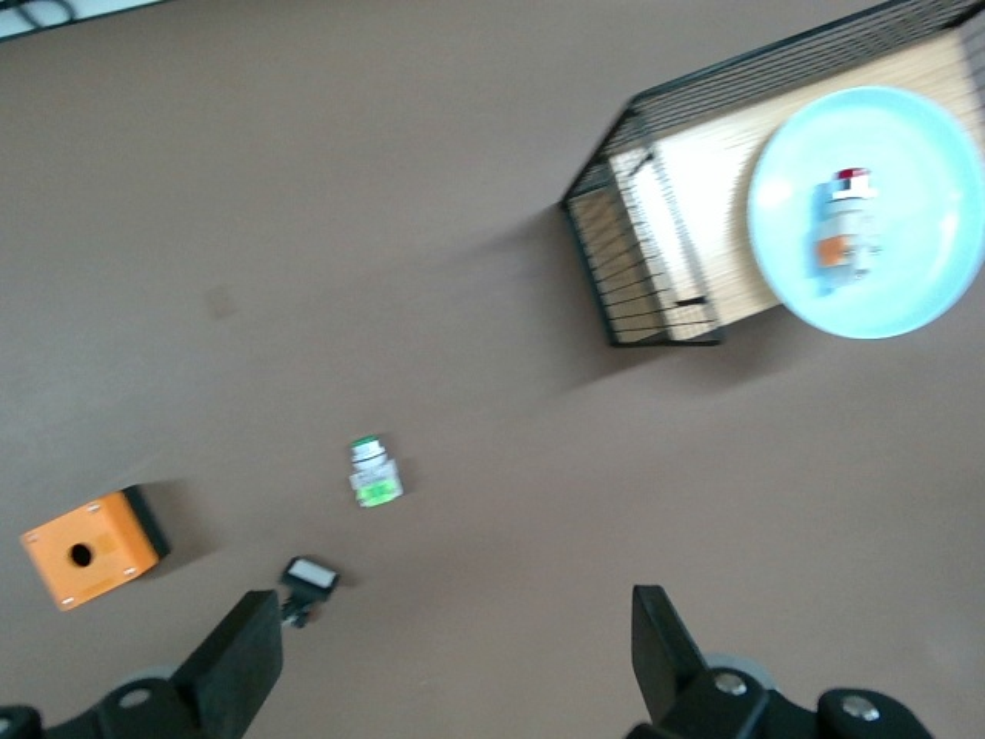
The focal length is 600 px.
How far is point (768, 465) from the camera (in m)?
0.628
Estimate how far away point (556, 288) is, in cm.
60.1
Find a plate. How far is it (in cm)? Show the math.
Pixel: (890, 131)
Endpoints: (866, 88), (866, 337)
Apparent size = 337 − 88 = 249 px
Actual size ≈ 18.2 cm
Depth = focal length × actual size / apparent size = 600 × 18.2 / 249 = 43.9 cm
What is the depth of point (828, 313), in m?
0.444
